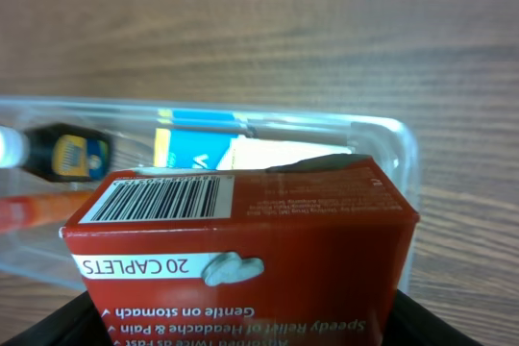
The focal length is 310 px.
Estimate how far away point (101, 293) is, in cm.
6.2
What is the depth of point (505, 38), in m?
0.238
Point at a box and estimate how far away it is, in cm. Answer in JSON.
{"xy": [235, 258], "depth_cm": 5.7}
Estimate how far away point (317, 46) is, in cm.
27.4
